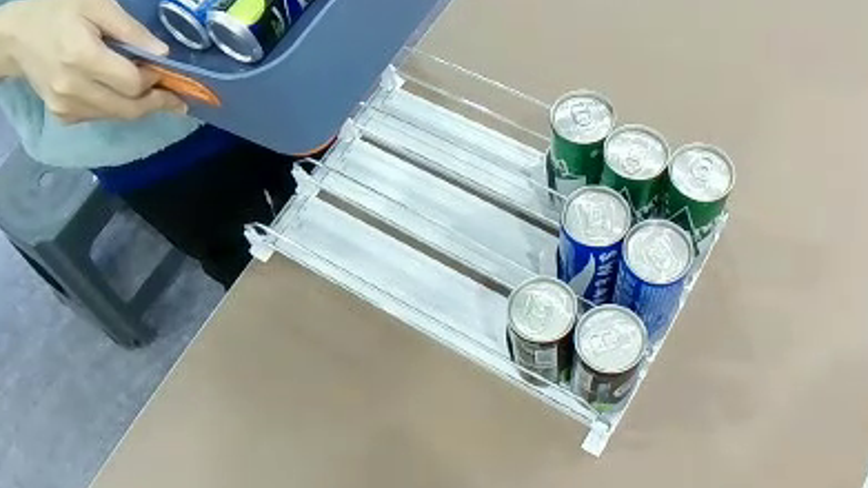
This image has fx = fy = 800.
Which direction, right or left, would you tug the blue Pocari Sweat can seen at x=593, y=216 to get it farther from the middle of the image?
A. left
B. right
B
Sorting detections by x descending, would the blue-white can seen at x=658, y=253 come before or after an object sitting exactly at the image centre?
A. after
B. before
B
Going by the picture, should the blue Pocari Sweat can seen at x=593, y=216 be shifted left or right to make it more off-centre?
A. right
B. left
A
